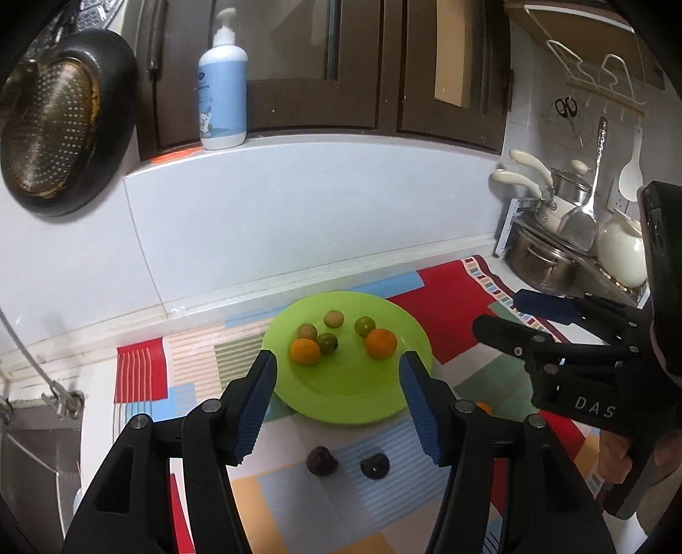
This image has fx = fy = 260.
<question>Which one is less deep in the scene, the point at (x=284, y=487) or the green plate at pixel (x=354, y=401)?
a) the point at (x=284, y=487)
b) the green plate at pixel (x=354, y=401)</question>
<answer>a</answer>
<question>what is distance of the point at (x=409, y=320) to the camera
a) 30.9 in
b) 66.2 in
c) 14.4 in
d) 141.8 in</question>
<answer>c</answer>
<question>Length of the straight line joining the point at (x=487, y=362) and the green plate at pixel (x=354, y=401)?
a) 4.9 in
b) 8.1 in</question>
<answer>b</answer>
<question>Let me check the distance from the point at (x=354, y=427) to the point at (x=522, y=131).
a) 28.1 in
b) 61.3 in</question>
<answer>a</answer>
<question>distance camera the point at (x=522, y=131)
a) 9.6 in
b) 17.0 in</question>
<answer>b</answer>
<question>Work out how far the point at (x=487, y=362) is from the camera's viewpoint.
a) 12.8 in
b) 9.1 in</question>
<answer>a</answer>
<question>the depth at the point at (x=213, y=466)?
a) 1.3 in
b) 1.8 in</question>
<answer>b</answer>
